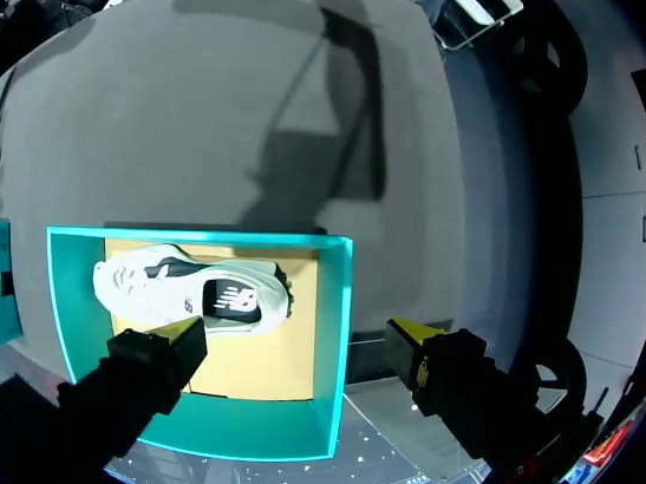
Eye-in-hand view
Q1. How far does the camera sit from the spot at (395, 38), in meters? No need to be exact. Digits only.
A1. 0.39

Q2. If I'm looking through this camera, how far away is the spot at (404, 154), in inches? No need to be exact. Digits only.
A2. 16

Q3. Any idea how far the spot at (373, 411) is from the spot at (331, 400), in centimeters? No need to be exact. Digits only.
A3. 7

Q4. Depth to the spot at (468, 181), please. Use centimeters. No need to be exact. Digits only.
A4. 128

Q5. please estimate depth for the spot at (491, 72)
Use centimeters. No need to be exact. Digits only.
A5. 135

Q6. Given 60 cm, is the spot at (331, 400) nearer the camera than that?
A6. yes

